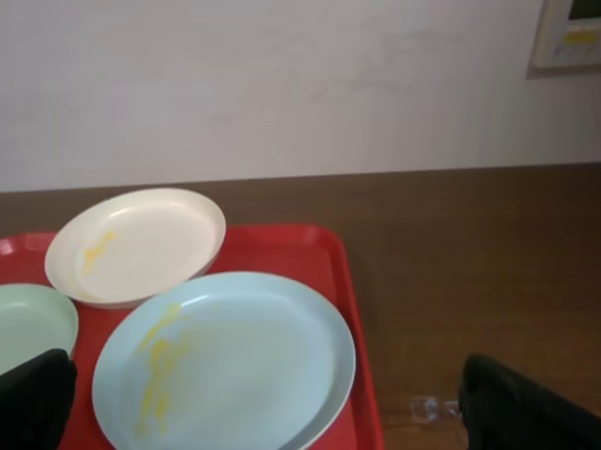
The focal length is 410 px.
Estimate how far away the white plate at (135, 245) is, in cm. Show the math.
Real span ≈ 18.3 cm
Opposite edges: (54, 285), (217, 205)
Apparent span = sqrt((217 - 54)^2 + (285 - 205)^2) = 182 px
Depth = focal length * real span / apparent span = 410 * 18.3 / 182 = 41.2 cm
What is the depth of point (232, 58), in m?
0.55
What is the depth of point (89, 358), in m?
0.32
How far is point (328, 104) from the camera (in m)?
0.57
